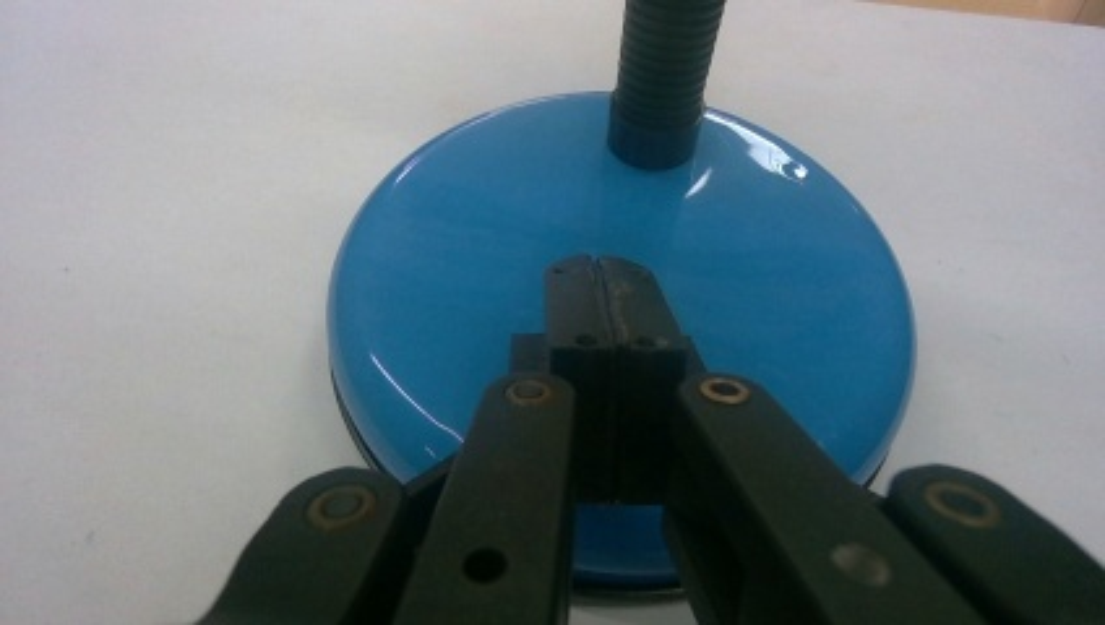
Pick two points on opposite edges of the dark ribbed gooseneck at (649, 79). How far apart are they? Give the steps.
Physical size ≈ 2.2 cm
Endpoints: (617, 75), (705, 87)
Size in pixels = √((705 − 617)² + (87 − 75)²) = 89 px
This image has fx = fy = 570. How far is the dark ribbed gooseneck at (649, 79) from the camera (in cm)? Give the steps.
Depth = focal length × physical size ÷ size in pixels = 570 × 2.2 ÷ 89 = 14.1 cm
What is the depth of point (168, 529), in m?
0.117
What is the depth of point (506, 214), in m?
0.139
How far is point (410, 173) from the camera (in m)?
0.148
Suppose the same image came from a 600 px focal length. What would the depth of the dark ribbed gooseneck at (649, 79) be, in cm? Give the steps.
Depth = focal length × physical size ÷ size in pixels = 600 × 2.2 ÷ 89 = 14.8 cm
